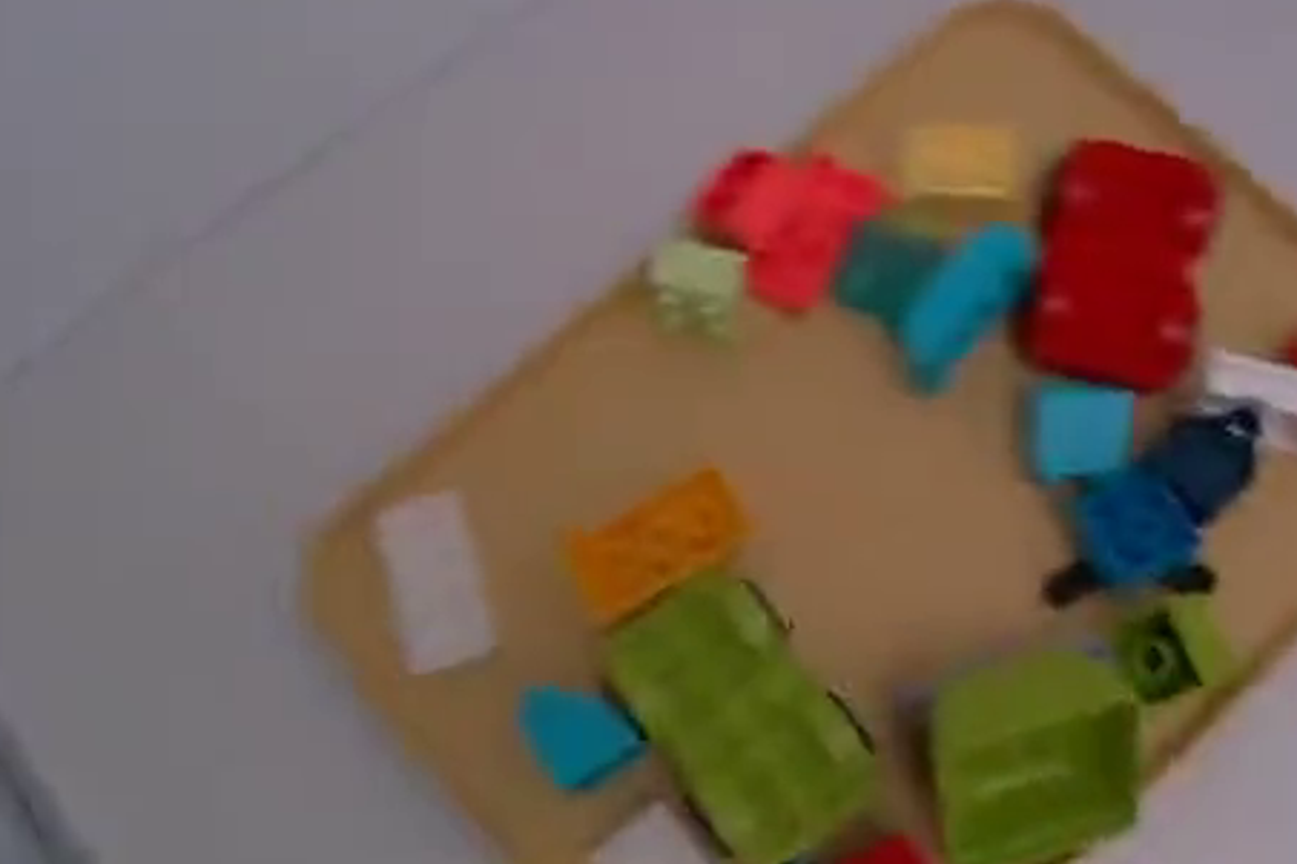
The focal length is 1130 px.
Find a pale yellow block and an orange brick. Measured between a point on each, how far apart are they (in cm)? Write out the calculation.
Pale yellow block: pixel (959, 167), depth: about 43.0 cm
Orange brick: pixel (655, 541), depth: about 39.1 cm
Difference across the image: about 18.5 cm
Depth difference = 43.0 - 39.1 = 3.9 cm
Straight-line distance = sqrt(difference across the image^2 + depth difference^2) = sqrt(18.5^2 + 3.9^2) = 18.9 cm
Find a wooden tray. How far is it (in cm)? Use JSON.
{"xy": [870, 541], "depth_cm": 41.1}
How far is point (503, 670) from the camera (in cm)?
40.2
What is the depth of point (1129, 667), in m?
0.380
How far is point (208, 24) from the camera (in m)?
0.393
